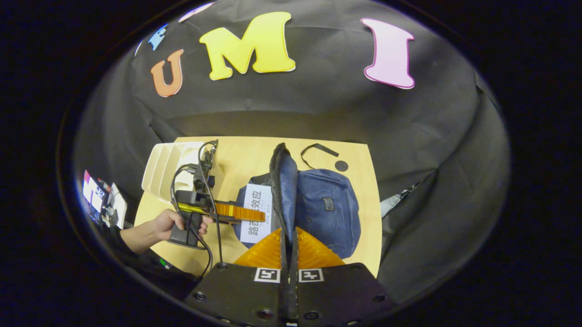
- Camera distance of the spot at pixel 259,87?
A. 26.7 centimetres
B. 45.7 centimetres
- B
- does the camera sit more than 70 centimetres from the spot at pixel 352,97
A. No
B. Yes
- A
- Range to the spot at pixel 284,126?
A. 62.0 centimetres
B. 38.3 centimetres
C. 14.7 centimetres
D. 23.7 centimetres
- A
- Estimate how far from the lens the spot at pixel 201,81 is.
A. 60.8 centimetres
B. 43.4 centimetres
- B
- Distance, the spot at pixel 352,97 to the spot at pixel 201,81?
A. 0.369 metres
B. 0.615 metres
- B
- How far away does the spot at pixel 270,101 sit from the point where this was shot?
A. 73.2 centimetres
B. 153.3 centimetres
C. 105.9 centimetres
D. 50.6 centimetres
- D
